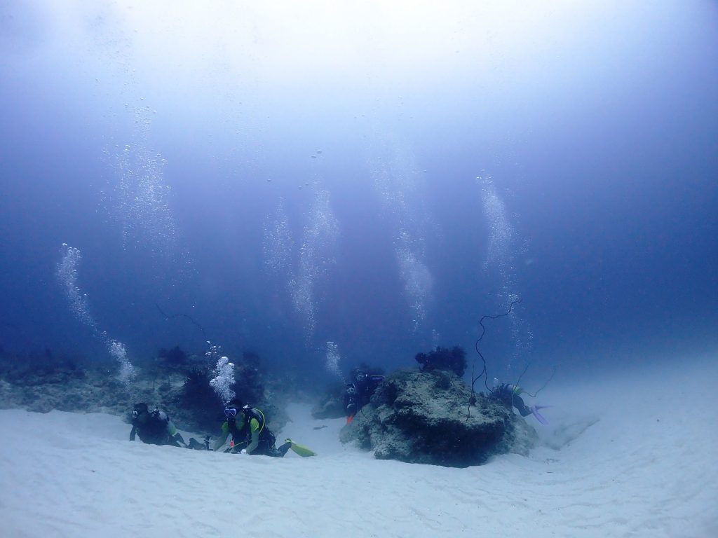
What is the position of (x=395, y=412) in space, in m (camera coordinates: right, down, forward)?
(0.74, 2.92, 7.27)

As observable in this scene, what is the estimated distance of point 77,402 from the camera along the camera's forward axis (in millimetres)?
10453

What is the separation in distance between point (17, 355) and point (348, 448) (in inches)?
839

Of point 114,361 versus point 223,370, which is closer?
point 223,370

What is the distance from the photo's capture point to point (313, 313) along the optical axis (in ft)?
167

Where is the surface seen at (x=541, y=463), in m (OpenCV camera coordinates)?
(3.53, 3.76, 6.89)

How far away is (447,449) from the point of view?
6.41 metres

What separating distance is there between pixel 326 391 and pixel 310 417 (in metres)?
2.37

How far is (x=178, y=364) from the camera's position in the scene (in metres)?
14.4

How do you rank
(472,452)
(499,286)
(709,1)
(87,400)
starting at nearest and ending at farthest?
(472,452)
(87,400)
(709,1)
(499,286)

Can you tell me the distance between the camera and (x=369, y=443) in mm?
7746

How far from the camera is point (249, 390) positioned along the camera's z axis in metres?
11.9

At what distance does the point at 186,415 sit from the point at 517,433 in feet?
28.2

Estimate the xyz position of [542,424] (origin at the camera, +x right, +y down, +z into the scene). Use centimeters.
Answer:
(543, 460, 1055)

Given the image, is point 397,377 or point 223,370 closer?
point 397,377

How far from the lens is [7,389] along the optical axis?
1089 cm

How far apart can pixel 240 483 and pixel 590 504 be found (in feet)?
15.3

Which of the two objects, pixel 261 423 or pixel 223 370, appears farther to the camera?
pixel 223 370

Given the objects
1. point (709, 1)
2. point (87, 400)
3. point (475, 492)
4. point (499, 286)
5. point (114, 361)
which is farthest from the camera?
point (499, 286)

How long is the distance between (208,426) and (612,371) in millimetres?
20864

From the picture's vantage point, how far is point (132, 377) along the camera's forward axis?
13.2 m

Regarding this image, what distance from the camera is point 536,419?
1155 cm

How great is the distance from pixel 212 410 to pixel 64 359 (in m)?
11.9
